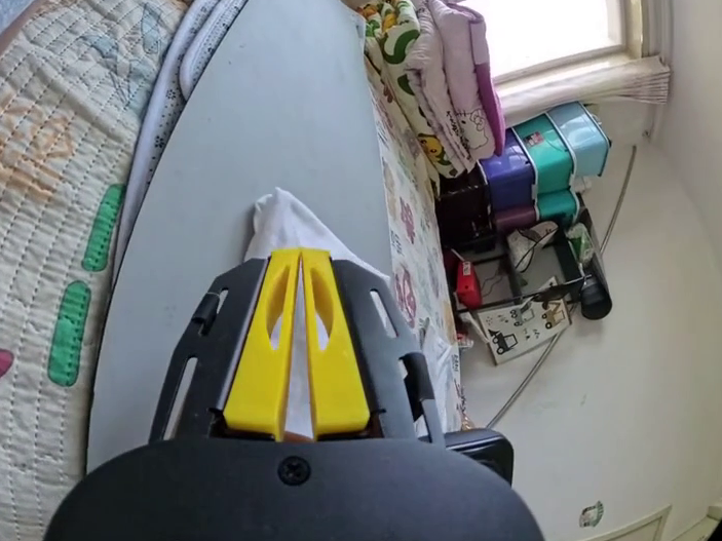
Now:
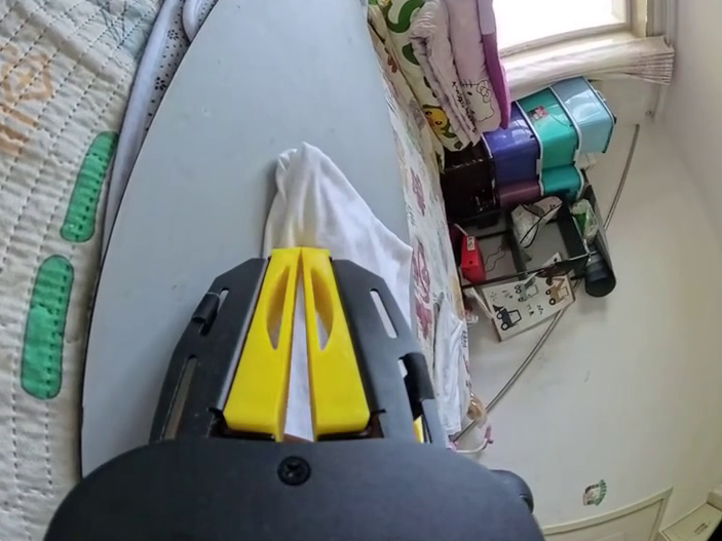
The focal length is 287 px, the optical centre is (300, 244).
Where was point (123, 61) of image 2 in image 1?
[129, 121]
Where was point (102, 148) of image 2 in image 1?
[113, 198]
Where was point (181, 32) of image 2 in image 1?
[178, 91]
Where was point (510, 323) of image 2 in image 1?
[506, 348]
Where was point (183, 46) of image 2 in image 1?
[179, 105]
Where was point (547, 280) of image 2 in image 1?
[543, 304]
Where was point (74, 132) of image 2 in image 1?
[91, 185]
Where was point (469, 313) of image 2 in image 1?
[464, 337]
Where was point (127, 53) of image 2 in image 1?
[132, 114]
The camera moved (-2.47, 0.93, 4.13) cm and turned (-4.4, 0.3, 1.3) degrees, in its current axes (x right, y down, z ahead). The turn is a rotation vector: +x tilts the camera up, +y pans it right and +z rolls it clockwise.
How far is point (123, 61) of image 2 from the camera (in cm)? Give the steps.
Same point in image 1: (129, 121)
Lens distortion: too large to triangulate
Estimated depth ≈ 13.9 cm
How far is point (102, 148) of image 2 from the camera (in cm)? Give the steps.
Same point in image 1: (113, 198)
Lens distortion: too large to triangulate
Estimated depth ≈ 12.7 cm
